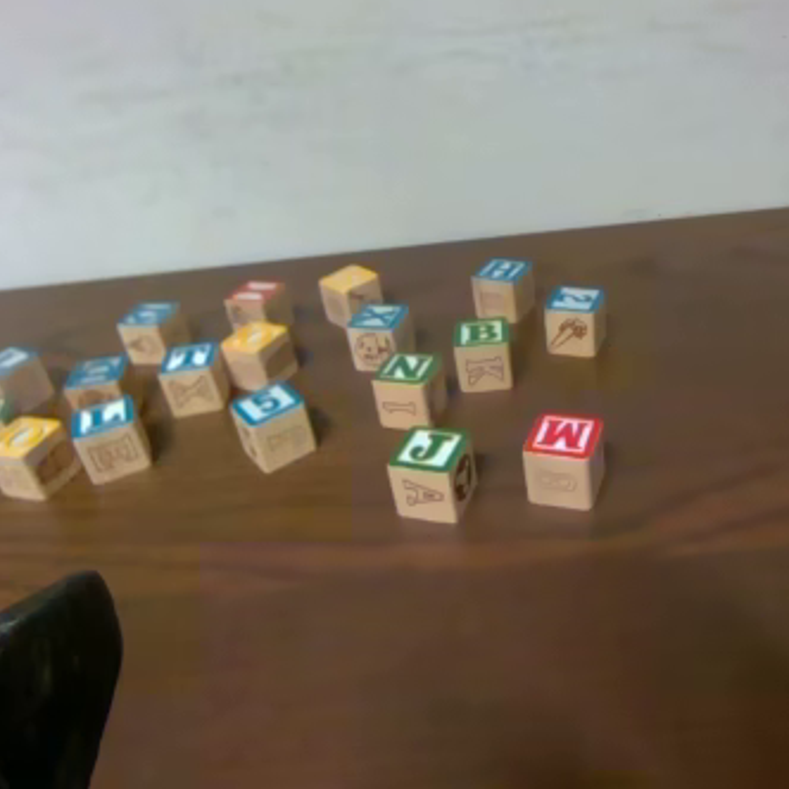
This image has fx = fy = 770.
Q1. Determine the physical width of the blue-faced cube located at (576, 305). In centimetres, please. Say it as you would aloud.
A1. Three centimetres

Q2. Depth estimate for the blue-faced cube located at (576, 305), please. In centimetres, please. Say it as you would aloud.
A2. Forty-four centimetres

